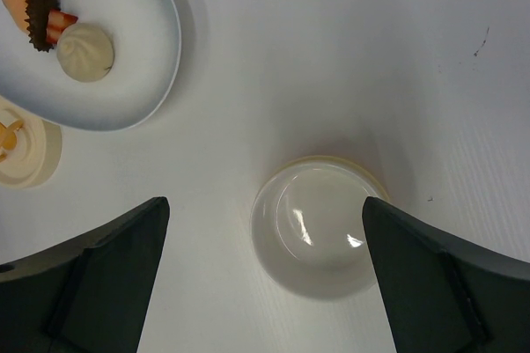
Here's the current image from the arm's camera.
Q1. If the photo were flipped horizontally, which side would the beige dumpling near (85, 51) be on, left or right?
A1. Right

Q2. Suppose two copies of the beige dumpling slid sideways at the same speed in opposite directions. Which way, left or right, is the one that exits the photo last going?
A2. Right

